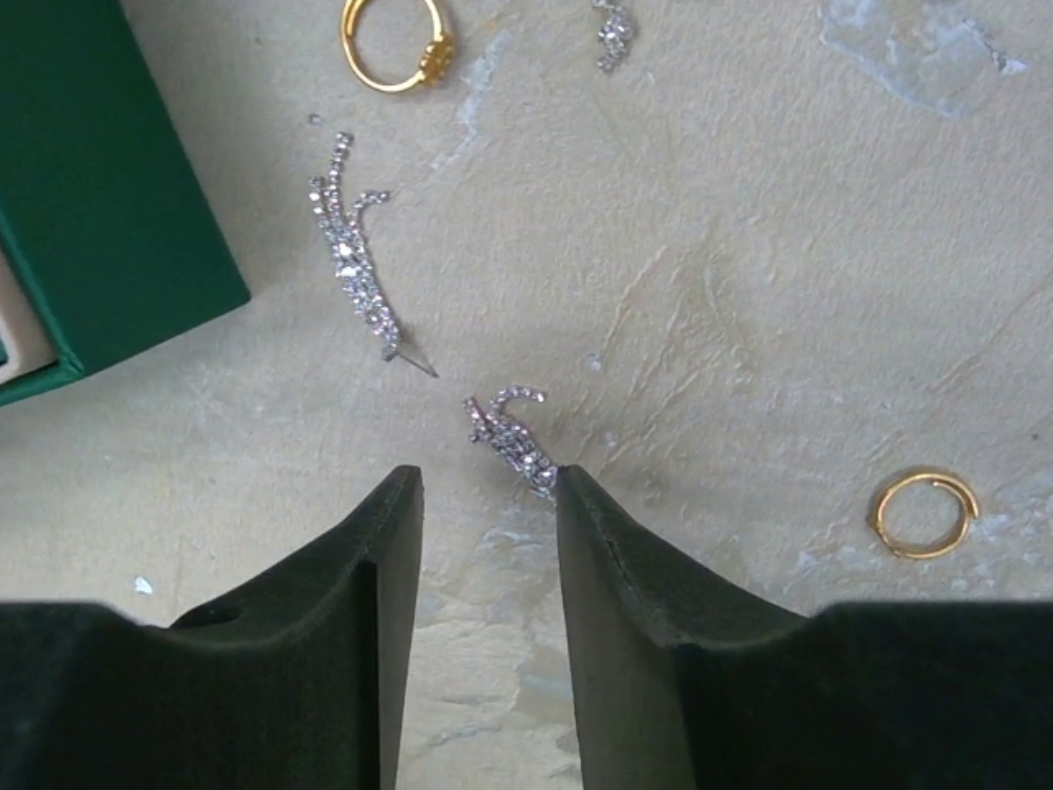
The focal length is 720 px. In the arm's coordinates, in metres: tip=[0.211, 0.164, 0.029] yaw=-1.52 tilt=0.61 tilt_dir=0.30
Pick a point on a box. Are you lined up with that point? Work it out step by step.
Box: pixel (4, 246)
Going straight down, the gripper lands at: (503, 443)
Offset right in the image ≈ -0.068 m
Offset up in the image ≈ 0.050 m
Image right, in the arm's axes = (cos(yaw), sin(yaw)) = (cos(-1.52), sin(-1.52)) = (0.051, -0.999)
Image up, in the arm's axes = (-sin(yaw), cos(yaw)) = (0.999, 0.051)
Move = offset right × image right + offset up × image up = -0.068 × (0.051, -0.999) + 0.050 × (0.999, 0.051) = (0.046, 0.070) m
Goal = tip + move = (0.211, 0.164) + (0.046, 0.070) = (0.257, 0.234) m
Distance to move = √(0.046² + 0.070²) = 0.084 m
Lined up (within 0.02 m)? 0.084 ≥ 0.02, so no
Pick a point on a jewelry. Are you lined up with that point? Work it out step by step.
Jewelry: pixel (436, 58)
Going straight down, the gripper lands at: (503, 443)
Offset right in the image ≈ -0.013 m
Offset up in the image ≈ 0.083 m
Image right, in the arm's axes = (cos(yaw), sin(yaw)) = (cos(-1.52), sin(-1.52)) = (0.051, -0.999)
Image up, in the arm's axes = (-sin(yaw), cos(yaw)) = (0.999, 0.051)
Move = offset right × image right + offset up × image up = -0.013 × (0.051, -0.999) + 0.083 × (0.999, 0.051) = (0.082, 0.017) m
Goal = tip + move = (0.211, 0.164) + (0.082, 0.017) = (0.293, 0.181) m
Distance to move = √(0.082² + 0.017²) = 0.084 m
Lined up (within 0.02 m)? 0.084 ≥ 0.02, so no
